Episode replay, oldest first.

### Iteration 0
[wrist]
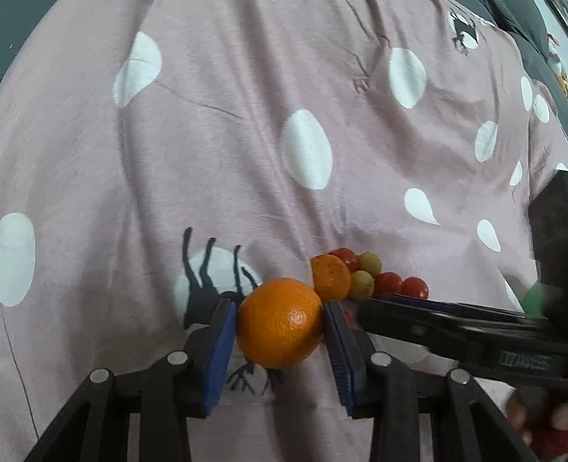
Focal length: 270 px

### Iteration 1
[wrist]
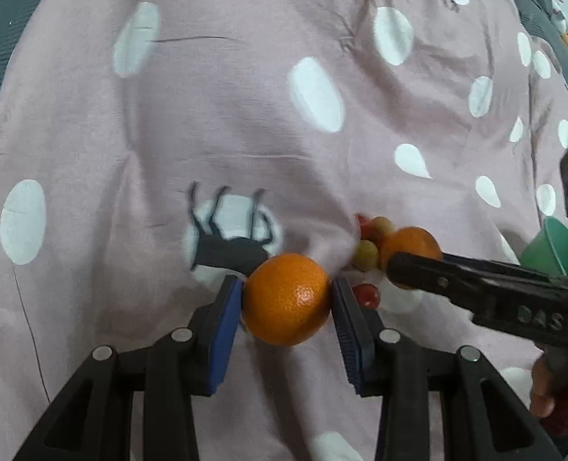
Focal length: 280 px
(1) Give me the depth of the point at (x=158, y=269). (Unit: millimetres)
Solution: About 170 mm.
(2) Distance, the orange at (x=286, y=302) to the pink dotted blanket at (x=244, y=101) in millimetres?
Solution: Approximately 172 mm.
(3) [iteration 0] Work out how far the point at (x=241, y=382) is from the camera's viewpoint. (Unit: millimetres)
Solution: 149 mm or so.
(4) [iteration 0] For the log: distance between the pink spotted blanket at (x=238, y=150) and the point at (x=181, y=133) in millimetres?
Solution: Somewhere around 45 mm.
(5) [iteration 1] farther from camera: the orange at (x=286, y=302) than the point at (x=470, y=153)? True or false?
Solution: false
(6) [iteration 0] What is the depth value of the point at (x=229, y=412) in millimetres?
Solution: It's about 135 mm away.
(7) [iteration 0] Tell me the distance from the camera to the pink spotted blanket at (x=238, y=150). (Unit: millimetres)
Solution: Somewhere near 190 mm.
